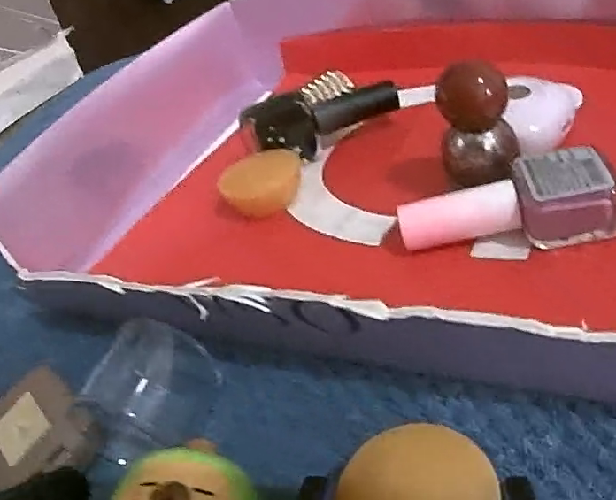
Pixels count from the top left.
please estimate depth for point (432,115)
271 millimetres
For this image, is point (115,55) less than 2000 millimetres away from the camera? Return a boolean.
true
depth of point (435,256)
189 millimetres
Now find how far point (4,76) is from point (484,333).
841 millimetres
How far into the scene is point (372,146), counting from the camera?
263 millimetres
